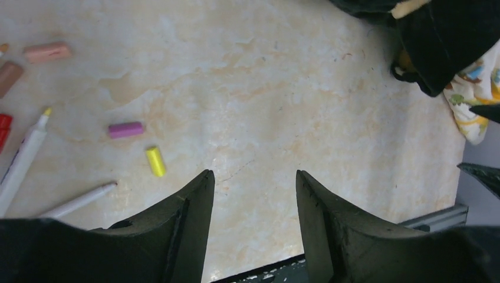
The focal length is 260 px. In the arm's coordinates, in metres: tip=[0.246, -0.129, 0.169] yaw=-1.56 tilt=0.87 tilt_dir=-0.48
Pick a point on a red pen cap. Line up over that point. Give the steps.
Red pen cap: at (6, 118)
Going straight down, the gripper lands at: (185, 142)
Gap right in the picture ≈ -0.147 m
Gap up in the picture ≈ 0.031 m
Picture right, in the arm's axes = (cos(yaw), sin(yaw)) = (cos(-1.56), sin(-1.56)) = (0.011, -1.000)
Picture up, in the arm's axes = (-sin(yaw), cos(yaw)) = (1.000, 0.011)
Move = gap right * picture right + gap up * picture up = -0.147 * (0.011, -1.000) + 0.031 * (1.000, 0.011) = (0.029, 0.147) m
Goal = tip + move = (0.246, -0.129) + (0.029, 0.147) = (0.275, 0.018) m
Length of the move = sqrt(0.029^2 + 0.147^2) = 0.150 m
Lined up before moving (within 0.02 m)? 0.150 >= 0.02, so no
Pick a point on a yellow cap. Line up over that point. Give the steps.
Yellow cap: at (153, 154)
Going straight down, the gripper lands at: (185, 142)
Gap right in the picture ≈ -0.036 m
Gap up in the picture ≈ -0.010 m
Picture right, in the arm's axes = (cos(yaw), sin(yaw)) = (cos(-1.56), sin(-1.56)) = (0.011, -1.000)
Picture up, in the arm's axes = (-sin(yaw), cos(yaw)) = (1.000, 0.011)
Move = gap right * picture right + gap up * picture up = -0.036 * (0.011, -1.000) + (-0.010) * (1.000, 0.011) = (-0.010, 0.036) m
Goal = tip + move = (0.246, -0.129) + (-0.010, 0.036) = (0.236, -0.093) m
Length of the move = sqrt((-0.010)^2 + 0.036^2) = 0.037 m
Lined up before moving (within 0.02 m)? 0.037 >= 0.02, so no
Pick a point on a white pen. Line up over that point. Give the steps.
White pen: at (87, 197)
Going straight down, the gripper lands at: (185, 142)
Gap right in the picture ≈ -0.098 m
Gap up in the picture ≈ -0.048 m
Picture right, in the arm's axes = (cos(yaw), sin(yaw)) = (cos(-1.56), sin(-1.56)) = (0.011, -1.000)
Picture up, in the arm's axes = (-sin(yaw), cos(yaw)) = (1.000, 0.011)
Move = gap right * picture right + gap up * picture up = -0.098 * (0.011, -1.000) + (-0.048) * (1.000, 0.011) = (-0.049, 0.097) m
Goal = tip + move = (0.246, -0.129) + (-0.049, 0.097) = (0.197, -0.032) m
Length of the move = sqrt((-0.049)^2 + 0.097^2) = 0.109 m
Lined up before moving (within 0.02 m)? 0.109 >= 0.02, so no
